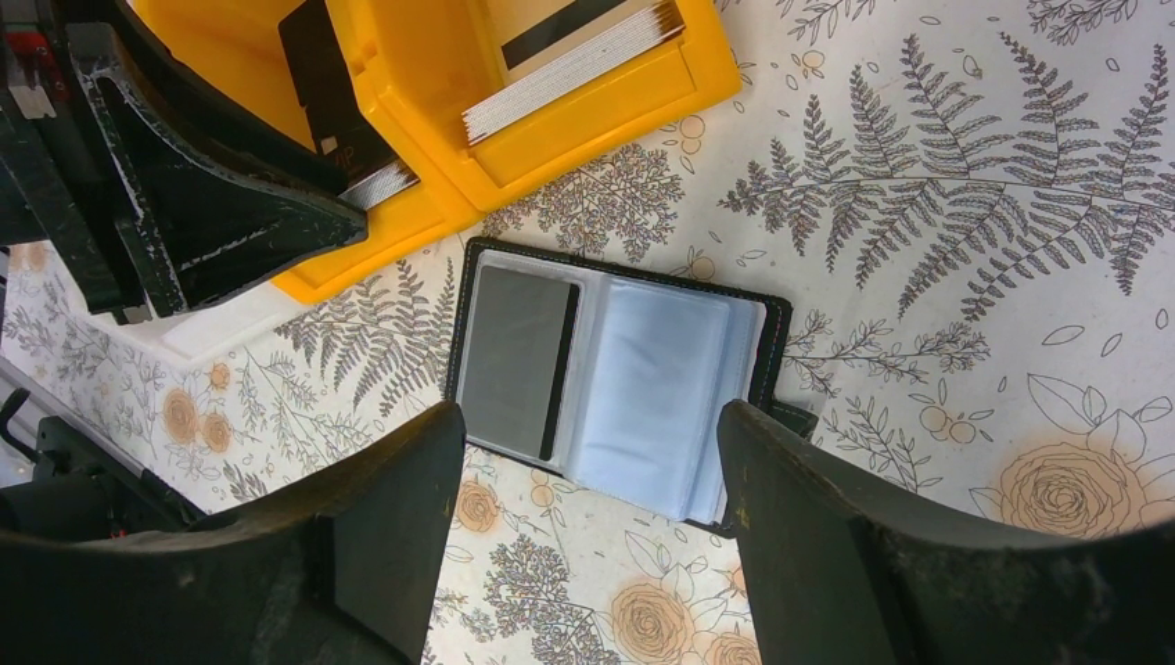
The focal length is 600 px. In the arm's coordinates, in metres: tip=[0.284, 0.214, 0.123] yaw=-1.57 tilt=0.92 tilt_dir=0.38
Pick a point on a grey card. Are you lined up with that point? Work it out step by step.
Grey card: at (517, 360)
Spot straight below the gripper: (706, 373)
Offset right in the picture ~ -0.093 m
Offset up in the picture ~ 0.003 m
Picture right, in the arm's axes = (cos(yaw), sin(yaw)) = (cos(-1.57), sin(-1.57)) = (0.001, -1.000)
Picture up, in the arm's axes = (-sin(yaw), cos(yaw)) = (1.000, 0.001)
Move = offset right * picture right + offset up * picture up = -0.093 * (0.001, -1.000) + 0.003 * (1.000, 0.001) = (0.003, 0.093) m
New position = tip + move = (0.284, 0.214) + (0.003, 0.093) = (0.287, 0.307) m
Length of the move = sqrt(0.003**2 + 0.093**2) = 0.093 m
Lined up (within 0.02 m)? 0.093 >= 0.02, so no
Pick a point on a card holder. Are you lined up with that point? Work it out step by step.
Card holder: at (611, 376)
Spot straight below the gripper: (706, 373)
Offset right in the picture ~ -0.043 m
Offset up in the picture ~ -0.003 m
Picture right, in the arm's axes = (cos(yaw), sin(yaw)) = (cos(-1.57), sin(-1.57)) = (0.001, -1.000)
Picture up, in the arm's axes = (-sin(yaw), cos(yaw)) = (1.000, 0.001)
Move = offset right * picture right + offset up * picture up = -0.043 * (0.001, -1.000) + (-0.003) * (1.000, 0.001) = (-0.003, 0.043) m
New position = tip + move = (0.284, 0.214) + (-0.003, 0.043) = (0.281, 0.257) m
Length of the move = sqrt((-0.003)**2 + 0.043**2) = 0.043 m
Lined up (within 0.02 m)? 0.043 >= 0.02, so no
